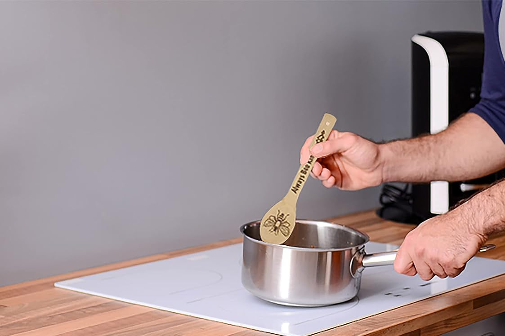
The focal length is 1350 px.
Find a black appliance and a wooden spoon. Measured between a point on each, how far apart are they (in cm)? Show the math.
Black appliance: pixel (434, 114), depth: about 255.0 cm
Wooden spoon: pixel (288, 204), depth: about 212.0 cm
Difference across the image: about 32.0 cm
Depth difference = 255.0 - 212.0 = 43.0 cm
Distance = sqrt(difference across the image^2 + depth difference^2) = sqrt(32.0^2 + 43.0^2) = 53.6 cm
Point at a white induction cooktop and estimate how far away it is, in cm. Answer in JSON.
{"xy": [243, 309], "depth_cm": 206.0}
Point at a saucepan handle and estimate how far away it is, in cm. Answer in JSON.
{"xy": [386, 258], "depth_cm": 205.0}
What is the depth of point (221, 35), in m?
2.520
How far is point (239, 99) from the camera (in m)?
2.581
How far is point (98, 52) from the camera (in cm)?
232.1
